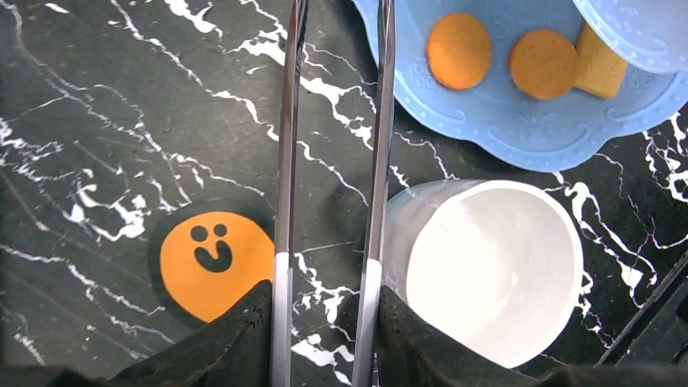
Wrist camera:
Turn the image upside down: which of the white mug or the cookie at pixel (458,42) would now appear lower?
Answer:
the cookie
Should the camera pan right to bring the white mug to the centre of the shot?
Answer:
yes
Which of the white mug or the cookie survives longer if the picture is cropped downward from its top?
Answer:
the white mug
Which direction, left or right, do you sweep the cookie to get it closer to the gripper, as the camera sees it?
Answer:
left
